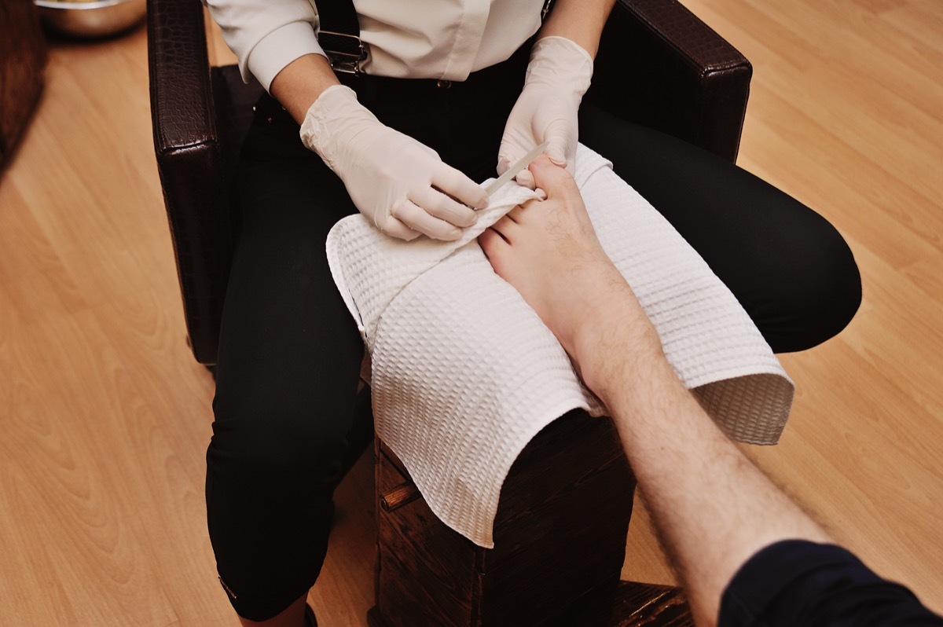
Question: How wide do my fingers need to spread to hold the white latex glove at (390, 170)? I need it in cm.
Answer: ~8.7 centimetres

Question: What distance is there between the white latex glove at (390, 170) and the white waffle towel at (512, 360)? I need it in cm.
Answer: ~25.6 centimetres

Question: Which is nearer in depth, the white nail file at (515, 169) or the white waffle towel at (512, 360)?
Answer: The white waffle towel

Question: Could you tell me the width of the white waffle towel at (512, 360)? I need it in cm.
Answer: ~35.7 centimetres

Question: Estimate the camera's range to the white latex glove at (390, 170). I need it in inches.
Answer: ~54.1 inches

